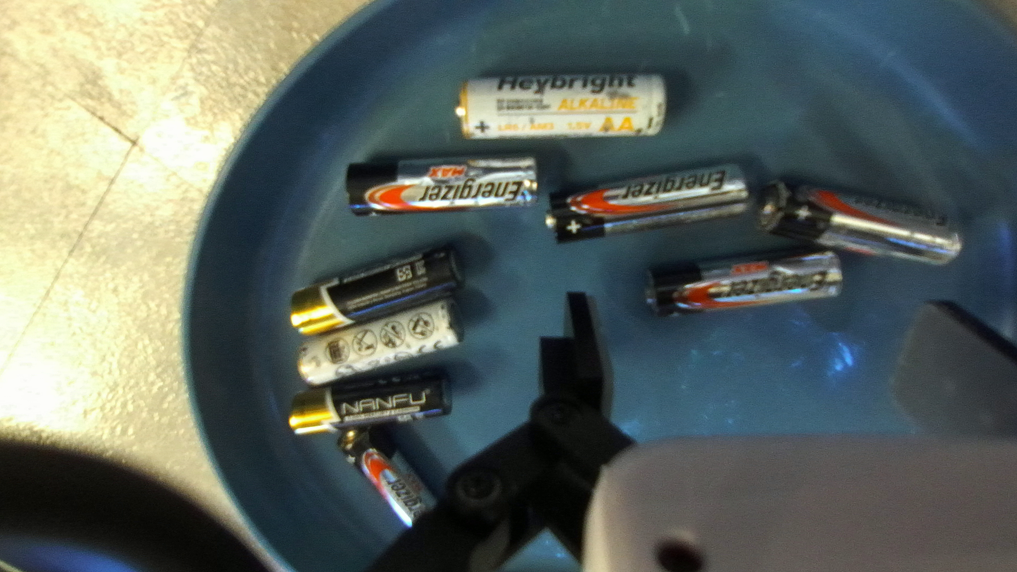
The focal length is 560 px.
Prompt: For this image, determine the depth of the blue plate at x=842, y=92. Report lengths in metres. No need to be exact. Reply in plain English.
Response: The blue plate at x=842, y=92 sits 0.14 m from the camera.

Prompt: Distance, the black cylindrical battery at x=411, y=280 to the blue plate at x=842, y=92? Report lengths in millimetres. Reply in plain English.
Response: The estimated distance from the blue plate at x=842, y=92 to the black cylindrical battery at x=411, y=280 is 121 mm.

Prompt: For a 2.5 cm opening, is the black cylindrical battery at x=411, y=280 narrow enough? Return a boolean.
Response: True

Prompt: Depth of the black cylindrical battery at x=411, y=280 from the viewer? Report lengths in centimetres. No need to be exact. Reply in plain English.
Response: The depth of the black cylindrical battery at x=411, y=280 is 15 cm.

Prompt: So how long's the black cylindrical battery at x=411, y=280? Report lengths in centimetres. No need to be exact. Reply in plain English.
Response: The span of the black cylindrical battery at x=411, y=280 along its longest direction is 5 cm.

